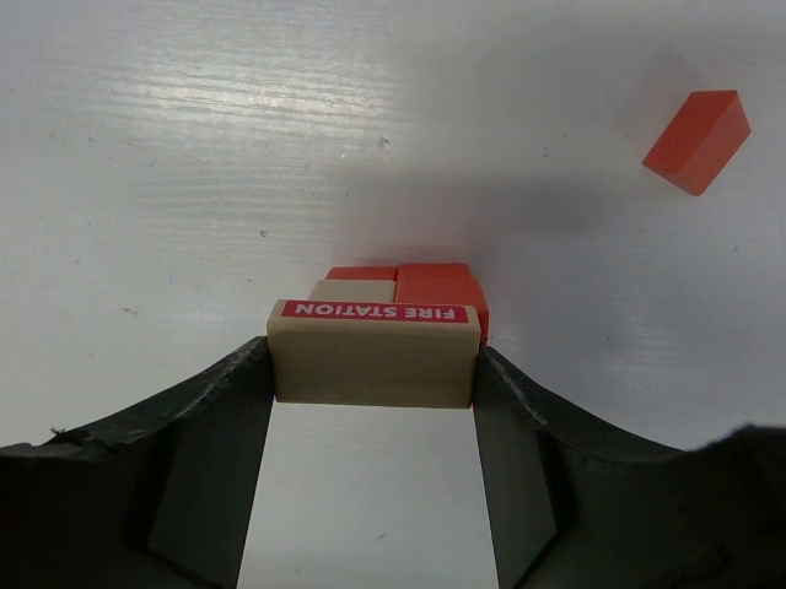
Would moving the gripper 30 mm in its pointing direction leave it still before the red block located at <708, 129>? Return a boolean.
true
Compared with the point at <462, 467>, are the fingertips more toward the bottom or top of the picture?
top
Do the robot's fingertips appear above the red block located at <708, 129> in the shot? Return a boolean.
false
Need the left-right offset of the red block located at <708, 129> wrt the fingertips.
109 mm right
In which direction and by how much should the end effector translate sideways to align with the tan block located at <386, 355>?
4 mm right
